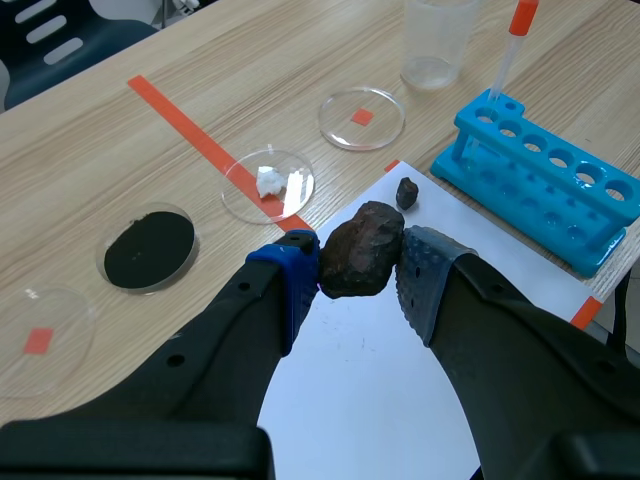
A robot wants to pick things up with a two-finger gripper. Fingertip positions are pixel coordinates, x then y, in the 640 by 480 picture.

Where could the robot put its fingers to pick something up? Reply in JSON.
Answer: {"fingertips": [[246, 190], [294, 178]]}

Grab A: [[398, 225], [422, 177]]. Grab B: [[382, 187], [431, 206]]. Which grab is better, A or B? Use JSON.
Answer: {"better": "B", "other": "blocked"}

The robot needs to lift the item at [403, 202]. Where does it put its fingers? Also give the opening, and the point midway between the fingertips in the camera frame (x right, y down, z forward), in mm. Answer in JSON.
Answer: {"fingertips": [[386, 185], [426, 210]], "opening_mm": 45, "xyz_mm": [75, -45, 360]}

